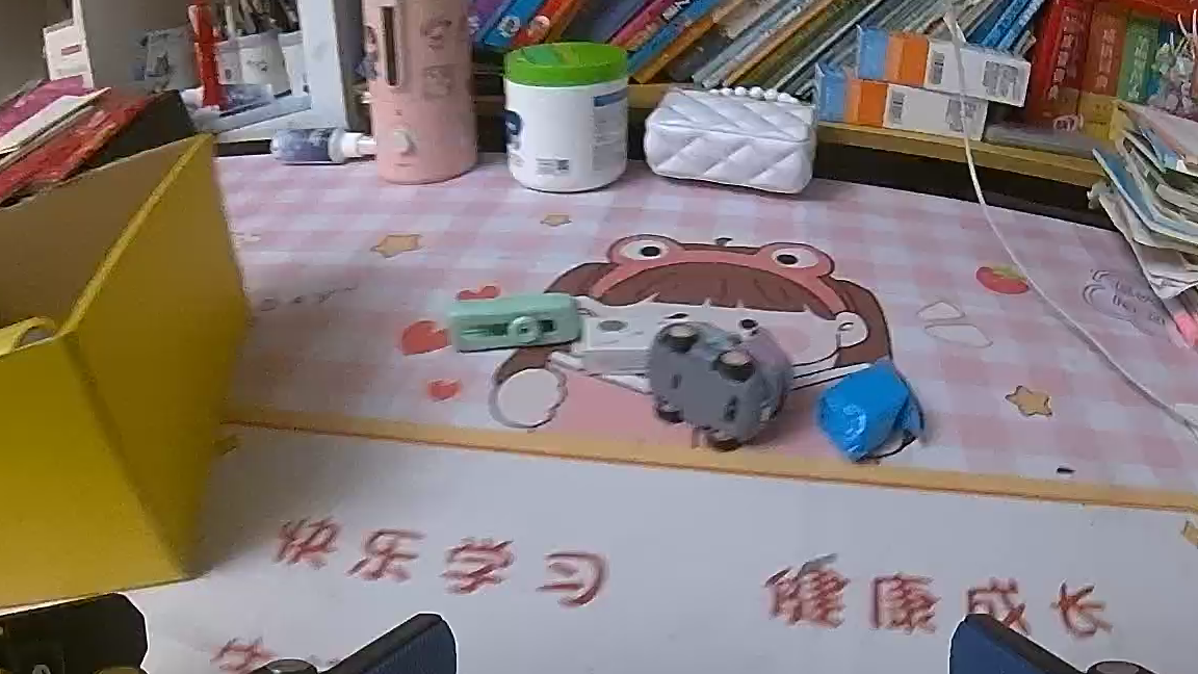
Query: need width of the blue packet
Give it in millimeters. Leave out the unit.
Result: 43
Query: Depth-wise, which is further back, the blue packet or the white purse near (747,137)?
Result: white purse
